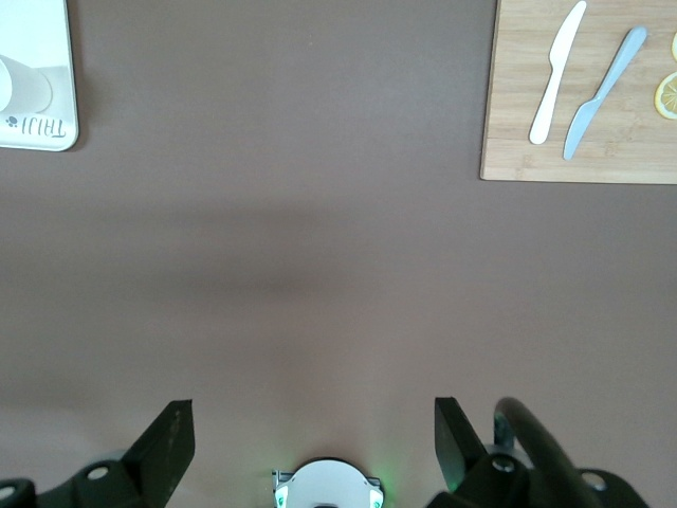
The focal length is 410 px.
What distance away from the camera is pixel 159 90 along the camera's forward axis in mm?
556

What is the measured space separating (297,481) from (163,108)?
2.052 feet

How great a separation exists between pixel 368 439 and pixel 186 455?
0.606m

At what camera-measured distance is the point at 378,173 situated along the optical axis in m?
0.577

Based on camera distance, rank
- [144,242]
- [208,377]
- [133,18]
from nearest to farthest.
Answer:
[133,18] < [144,242] < [208,377]

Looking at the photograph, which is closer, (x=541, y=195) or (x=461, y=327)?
(x=541, y=195)

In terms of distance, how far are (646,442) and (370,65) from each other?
747 millimetres

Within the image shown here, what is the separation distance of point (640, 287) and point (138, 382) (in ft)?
2.642

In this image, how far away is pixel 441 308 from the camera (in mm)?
626

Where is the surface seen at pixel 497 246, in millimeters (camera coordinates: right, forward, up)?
(230, 599, 14)

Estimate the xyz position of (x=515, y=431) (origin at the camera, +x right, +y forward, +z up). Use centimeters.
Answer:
(4.6, 10.6, -4.6)

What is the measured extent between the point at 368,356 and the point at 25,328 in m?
0.554

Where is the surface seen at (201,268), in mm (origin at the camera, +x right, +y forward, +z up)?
(-211, 620, -19)

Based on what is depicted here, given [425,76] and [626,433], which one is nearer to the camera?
[425,76]

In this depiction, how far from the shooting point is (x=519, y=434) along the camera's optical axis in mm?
106

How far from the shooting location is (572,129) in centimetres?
54.3

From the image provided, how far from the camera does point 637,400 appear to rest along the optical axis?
65.6cm

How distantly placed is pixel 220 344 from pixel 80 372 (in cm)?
24.5

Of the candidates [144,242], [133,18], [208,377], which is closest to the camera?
[133,18]

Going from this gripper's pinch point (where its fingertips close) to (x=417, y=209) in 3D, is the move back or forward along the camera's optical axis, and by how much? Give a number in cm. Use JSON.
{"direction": "forward", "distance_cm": 42.5}

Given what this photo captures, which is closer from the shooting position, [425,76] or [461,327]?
[425,76]

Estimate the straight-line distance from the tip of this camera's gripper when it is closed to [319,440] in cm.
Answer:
58.8

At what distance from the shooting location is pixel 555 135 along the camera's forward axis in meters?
0.546

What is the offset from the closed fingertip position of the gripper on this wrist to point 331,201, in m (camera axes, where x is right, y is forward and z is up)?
(-0.003, 0.426, 0.137)

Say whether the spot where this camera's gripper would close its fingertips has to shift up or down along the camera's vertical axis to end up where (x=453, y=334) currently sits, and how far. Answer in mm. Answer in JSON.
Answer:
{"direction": "down", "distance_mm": 64}

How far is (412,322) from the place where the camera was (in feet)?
2.078

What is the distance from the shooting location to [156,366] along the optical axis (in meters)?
0.665
